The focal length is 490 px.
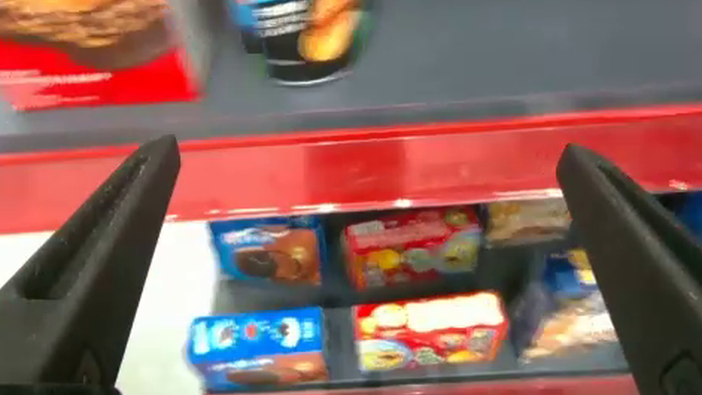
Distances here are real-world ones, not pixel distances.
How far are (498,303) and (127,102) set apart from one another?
410 mm

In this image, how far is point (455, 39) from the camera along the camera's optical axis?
9.95 inches

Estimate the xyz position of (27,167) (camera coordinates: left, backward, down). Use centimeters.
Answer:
(15.3, -22.3, -1.4)

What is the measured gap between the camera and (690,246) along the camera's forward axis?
0.092 meters

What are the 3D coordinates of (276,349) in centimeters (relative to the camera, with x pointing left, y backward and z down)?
(7.4, -48.6, 15.1)

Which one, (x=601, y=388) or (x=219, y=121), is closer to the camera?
(x=219, y=121)

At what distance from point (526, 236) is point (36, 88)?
0.561m

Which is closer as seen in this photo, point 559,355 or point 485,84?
point 485,84

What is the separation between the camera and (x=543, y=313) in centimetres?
48.4

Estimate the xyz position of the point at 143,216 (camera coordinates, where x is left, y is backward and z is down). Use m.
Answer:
(0.044, -0.102, 0.004)

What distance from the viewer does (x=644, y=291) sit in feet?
0.309

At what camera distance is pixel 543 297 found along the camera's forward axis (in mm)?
476

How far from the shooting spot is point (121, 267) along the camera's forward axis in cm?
9.2

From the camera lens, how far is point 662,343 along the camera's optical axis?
8.9 cm

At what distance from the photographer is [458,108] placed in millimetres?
224

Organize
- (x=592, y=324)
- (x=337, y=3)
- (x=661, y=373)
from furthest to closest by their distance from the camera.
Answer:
(x=592, y=324) → (x=337, y=3) → (x=661, y=373)

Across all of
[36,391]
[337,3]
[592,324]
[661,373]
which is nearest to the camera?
[36,391]

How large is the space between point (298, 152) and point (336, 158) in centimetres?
1.7

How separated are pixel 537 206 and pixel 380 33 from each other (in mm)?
397

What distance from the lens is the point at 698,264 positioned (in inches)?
3.53

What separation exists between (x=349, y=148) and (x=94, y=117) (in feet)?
0.410

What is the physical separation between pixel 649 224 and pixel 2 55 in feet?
0.826

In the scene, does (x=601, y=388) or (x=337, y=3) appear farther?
(x=601, y=388)
